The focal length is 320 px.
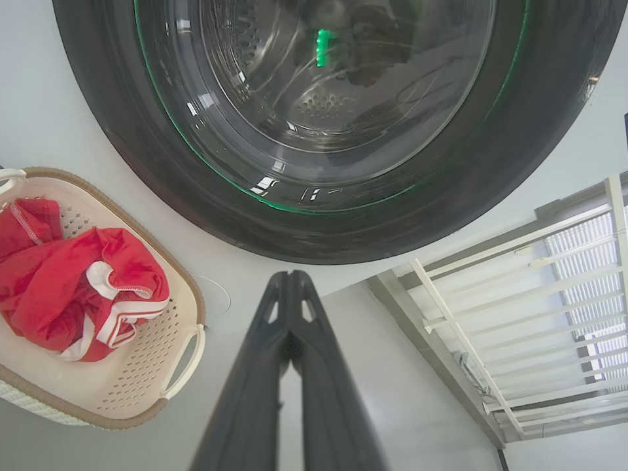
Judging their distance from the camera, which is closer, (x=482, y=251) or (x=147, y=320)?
(x=147, y=320)

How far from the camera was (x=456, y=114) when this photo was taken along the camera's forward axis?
1.064ft

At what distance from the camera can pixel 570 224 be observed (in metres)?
1.385

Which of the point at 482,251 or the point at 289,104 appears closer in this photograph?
the point at 289,104

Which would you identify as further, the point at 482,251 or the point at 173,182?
the point at 482,251

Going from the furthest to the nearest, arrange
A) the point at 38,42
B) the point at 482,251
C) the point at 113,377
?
1. the point at 482,251
2. the point at 113,377
3. the point at 38,42

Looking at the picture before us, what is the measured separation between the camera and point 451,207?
361 mm

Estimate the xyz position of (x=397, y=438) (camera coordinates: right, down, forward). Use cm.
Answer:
(31.0, 75.9, 121.6)

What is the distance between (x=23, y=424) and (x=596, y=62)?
675 mm

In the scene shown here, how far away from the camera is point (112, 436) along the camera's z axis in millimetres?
410

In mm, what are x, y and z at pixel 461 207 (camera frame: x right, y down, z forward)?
(160, -30, 358)

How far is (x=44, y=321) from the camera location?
31.5cm

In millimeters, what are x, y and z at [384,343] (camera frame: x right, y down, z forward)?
(324, 496, 1503)

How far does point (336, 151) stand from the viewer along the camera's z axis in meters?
0.396

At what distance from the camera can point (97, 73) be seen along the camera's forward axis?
29.0 centimetres

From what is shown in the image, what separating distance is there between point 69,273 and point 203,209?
158mm

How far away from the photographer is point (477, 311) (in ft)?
5.675

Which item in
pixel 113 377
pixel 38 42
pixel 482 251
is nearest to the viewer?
pixel 38 42

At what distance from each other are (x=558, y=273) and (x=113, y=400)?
1.807 metres

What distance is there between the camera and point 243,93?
373 millimetres

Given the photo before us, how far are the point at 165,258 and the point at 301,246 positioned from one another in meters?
0.200

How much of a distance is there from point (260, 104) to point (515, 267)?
157.4 cm

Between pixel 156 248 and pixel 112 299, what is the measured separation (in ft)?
0.306
